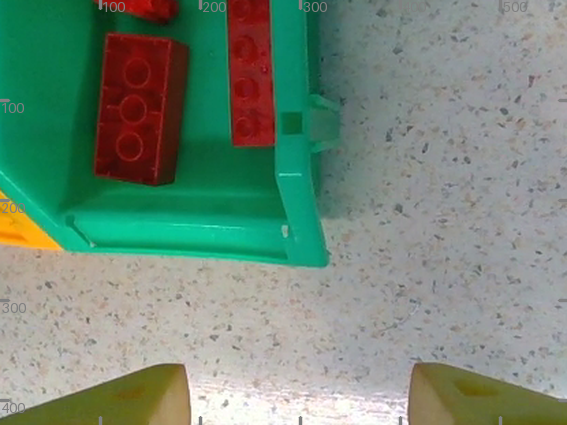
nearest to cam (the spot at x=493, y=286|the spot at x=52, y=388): spot at x=493, y=286
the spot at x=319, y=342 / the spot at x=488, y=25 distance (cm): 15.7
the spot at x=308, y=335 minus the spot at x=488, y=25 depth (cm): 3.9
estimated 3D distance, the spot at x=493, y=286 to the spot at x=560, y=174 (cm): 5.4
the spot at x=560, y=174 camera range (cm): 21.5
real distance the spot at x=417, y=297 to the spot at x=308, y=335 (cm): 5.4
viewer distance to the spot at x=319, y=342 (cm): 25.2
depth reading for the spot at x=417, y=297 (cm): 23.7
